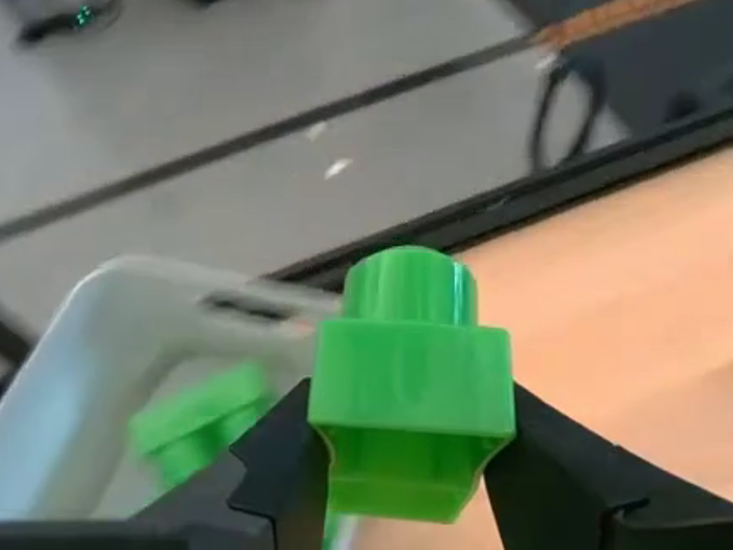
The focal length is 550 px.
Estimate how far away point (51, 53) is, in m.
1.942
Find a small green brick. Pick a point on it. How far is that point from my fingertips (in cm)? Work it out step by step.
Where the fingertips would meet: at (406, 402), depth ≈ 11.0 cm
Small green brick: at (413, 377), depth ≈ 8.4 cm
Ahead = object depth - fingertip depth = 8.4 - 11.0 = -2.6 cm
Right of the fingertips ≈ -0.1 cm
Down from the fingertips ≈ -0.8 cm
Total distance = √(ahead² + right² + down²) = √((-2.6)² + (-0.1)² + (-0.8)²) = 2.7 cm
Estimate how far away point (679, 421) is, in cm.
24.8
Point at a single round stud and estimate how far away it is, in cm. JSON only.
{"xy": [413, 287], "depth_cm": 9.5}
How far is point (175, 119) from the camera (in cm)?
164.5
